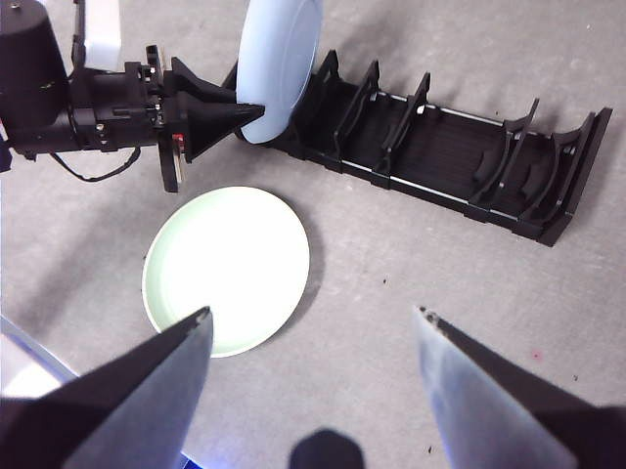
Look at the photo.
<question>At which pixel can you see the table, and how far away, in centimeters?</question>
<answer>(392, 254), 48.6 cm</answer>
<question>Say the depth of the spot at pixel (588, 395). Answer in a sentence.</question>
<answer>The spot at pixel (588, 395) lies at roughly 39.9 cm from the camera.</answer>
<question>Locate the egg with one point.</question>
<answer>I can't spot any egg.</answer>
